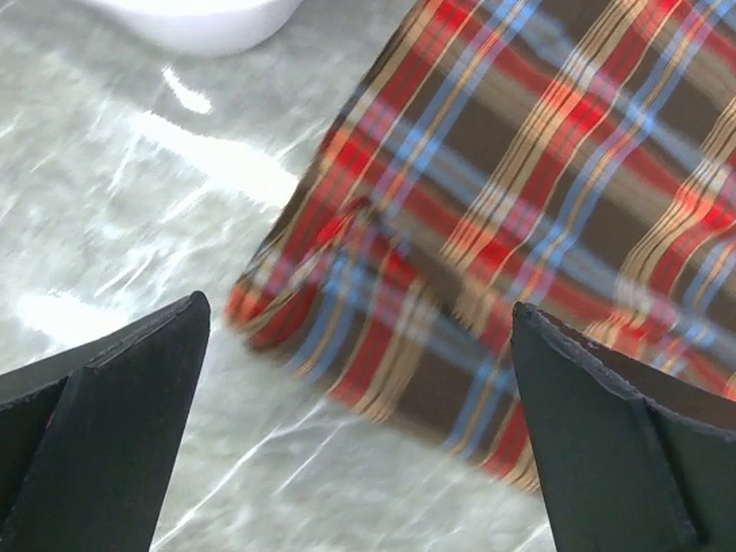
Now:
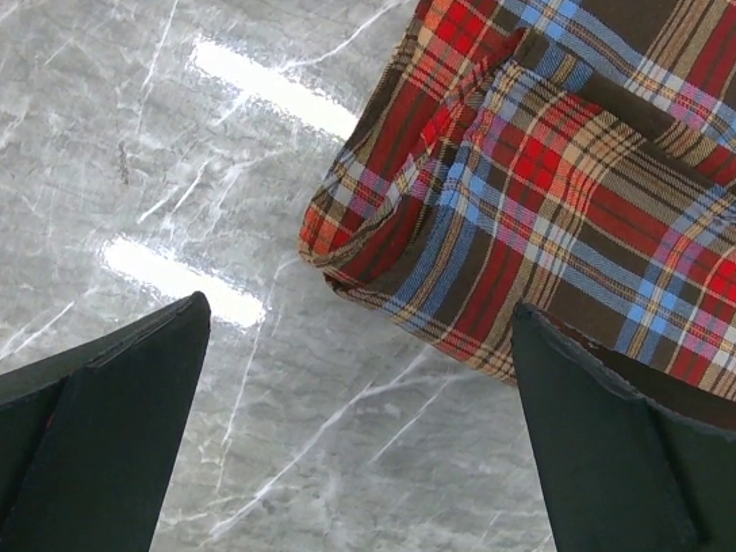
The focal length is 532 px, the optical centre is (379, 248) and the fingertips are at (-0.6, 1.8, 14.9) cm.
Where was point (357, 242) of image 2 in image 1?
[270, 313]
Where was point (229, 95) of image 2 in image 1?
[175, 201]
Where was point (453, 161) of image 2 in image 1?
[338, 259]
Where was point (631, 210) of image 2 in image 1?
[476, 295]
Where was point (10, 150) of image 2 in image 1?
out of view
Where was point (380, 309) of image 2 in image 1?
[286, 365]
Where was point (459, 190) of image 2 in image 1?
[342, 279]
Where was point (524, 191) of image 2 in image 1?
[393, 281]
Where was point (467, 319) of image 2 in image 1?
[353, 373]
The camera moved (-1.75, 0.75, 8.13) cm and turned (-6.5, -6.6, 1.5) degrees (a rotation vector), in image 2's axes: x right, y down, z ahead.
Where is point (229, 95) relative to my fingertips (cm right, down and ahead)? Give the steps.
In image 1: (175, 201)
Lens distortion: small
With the camera's turn undone = (175, 201) rotated by (6.5, 6.6, -1.5) degrees = (238, 147)
Disparity in y = 147 - 95 = 52 px
Pixels from centre = 147 - 248 = -101 px
Depth = (focal length × move down - pixels from centre × move ahead) / disparity = (532 × 0.75 - (-101) × 8.13) / 52 = (399 - (-821.13)) / 52 = 1220.13 / 52 = 23.5 cm
Right of the camera = (x - centre x) × depth / focal length = (229 - 379) × 23.5 / 532 = -6.6 cm
Down from the camera = (y - centre y) × depth / focal length = (95 - 248) × 23.5 / 532 = -6.8 cm
Offset = (right, down, depth) - fingertips = (-6.6, -6.8, 23.5) - (-0.6, 1.8, 14.9) = (-6.0, -8.6, 8.6) cm
Would closing now pinch that exact spot? no
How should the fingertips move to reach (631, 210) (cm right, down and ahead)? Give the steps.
In image 1: (476, 295)
Lens distortion: small
With the camera's turn undone = (476, 295) rotated by (6.5, 6.6, -1.5) degrees = (541, 231)
Disparity in x = 541 - 631 = -90 px
Pixels from centre = 541 - 379 = 162 px
Depth = (focal length × move right - pixels from centre × move ahead) / disparity = (532 × (-1.75) - 162 × 8.13) / (-90) = (-931 - 1317.06) / (-90) = -2248.06 / (-90) = 25.0 cm
Right of the camera = (x - centre x) × depth / focal length = (631 - 379) × 25.0 / 532 = 11.8 cm
Down from the camera = (y - centre y) × depth / focal length = (210 - 248) × 25.0 / 532 = -1.8 cm
Offset = (right, down, depth) - fingertips = (11.8, -1.8, 25.0) - (-0.6, 1.8, 14.9) = (12.4, -3.6, 10.1) cm
Would closing now pinch that exact spot? no
